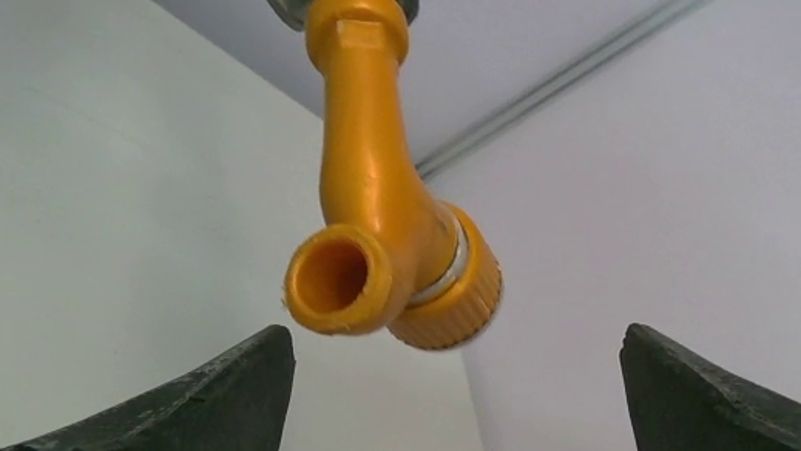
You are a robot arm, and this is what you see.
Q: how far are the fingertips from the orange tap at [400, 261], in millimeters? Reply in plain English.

Straight-line range from the fingertips to the orange tap at [400, 261]: 38mm.

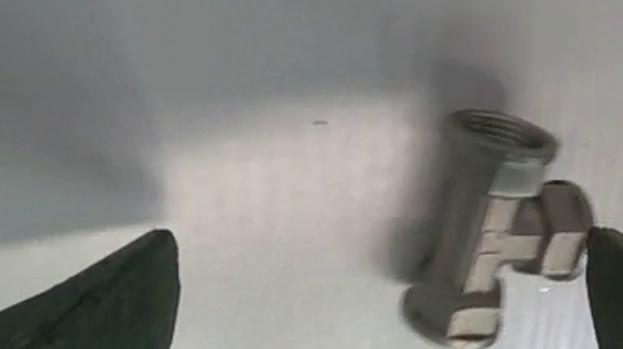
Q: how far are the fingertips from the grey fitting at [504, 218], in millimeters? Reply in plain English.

Straight-line range from the fingertips to the grey fitting at [504, 218]: 32mm.

